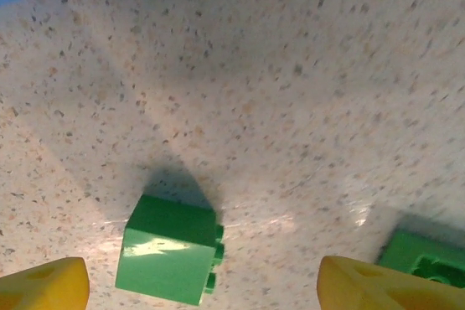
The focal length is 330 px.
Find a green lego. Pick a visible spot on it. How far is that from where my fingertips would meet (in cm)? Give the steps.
Where the fingertips would meet: at (203, 274), depth ≈ 9.3 cm
Green lego: at (172, 250), depth ≈ 13.6 cm
Ahead = object depth - fingertip depth = 13.6 - 9.3 = 4.3 cm
Right of the fingertips ≈ -1.2 cm
Down from the fingertips ≈ 0.6 cm
Total distance = √(ahead² + right² + down²) = √(4.3² + (-1.2)² + 0.6²) = 4.5 cm
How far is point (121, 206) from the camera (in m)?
0.17
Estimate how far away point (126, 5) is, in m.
0.14
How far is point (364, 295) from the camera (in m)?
0.07
